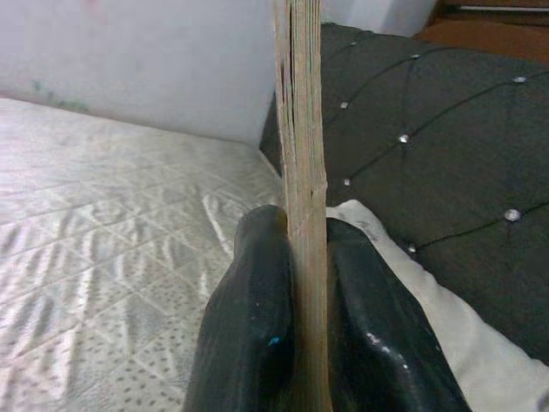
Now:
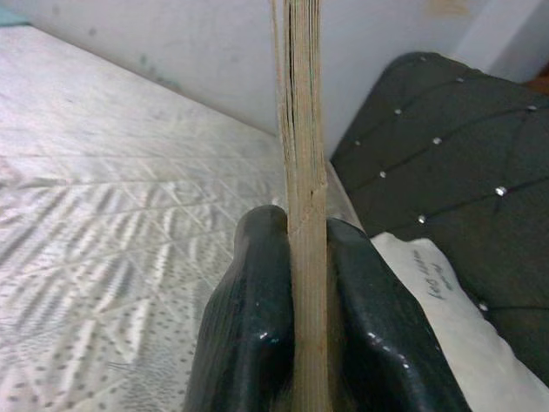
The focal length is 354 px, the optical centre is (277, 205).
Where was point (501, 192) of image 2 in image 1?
[404, 140]
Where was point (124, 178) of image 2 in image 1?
[32, 212]
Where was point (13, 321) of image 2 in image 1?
out of view
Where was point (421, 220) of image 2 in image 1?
[346, 183]
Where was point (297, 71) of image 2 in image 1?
moved
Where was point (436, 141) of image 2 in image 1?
[344, 106]
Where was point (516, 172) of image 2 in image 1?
[413, 118]
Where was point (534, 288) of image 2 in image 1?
[446, 220]
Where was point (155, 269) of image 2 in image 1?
[78, 297]
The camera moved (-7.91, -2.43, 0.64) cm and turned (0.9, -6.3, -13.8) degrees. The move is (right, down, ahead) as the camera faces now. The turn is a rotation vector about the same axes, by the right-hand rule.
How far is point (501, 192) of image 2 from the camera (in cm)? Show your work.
In image 1: (404, 140)
Lens distortion: small
Without the rotation = (404, 140) rotated by (-0.9, 6.3, 13.8) degrees = (461, 181)
Disparity in x = 461 - 501 = -40 px
Pixels from centre = 461 - 277 = 184 px
Depth = (focal length * move right - pixels from centre * move ahead) / disparity = (354 * (-7.91) - 184 * 0.64) / (-40) = (-2800.14 - 117.76) / (-40) = -2917.9 / (-40) = 72.9 cm
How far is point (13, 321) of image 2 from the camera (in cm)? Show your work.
In image 1: out of view, so can't triangulate
Estimated depth ≈ 42.2 cm
